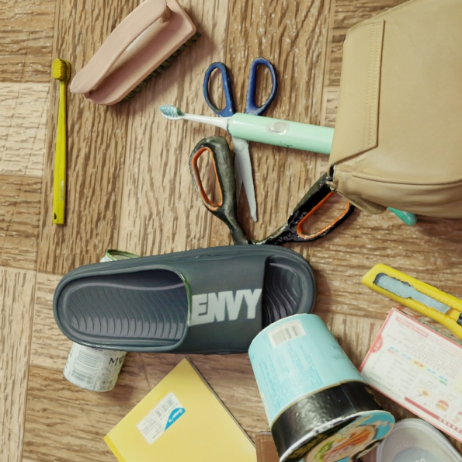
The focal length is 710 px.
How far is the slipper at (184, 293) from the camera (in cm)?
68.7
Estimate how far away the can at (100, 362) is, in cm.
76.8
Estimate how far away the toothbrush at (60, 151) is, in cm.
81.9
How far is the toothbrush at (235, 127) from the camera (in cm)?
70.5
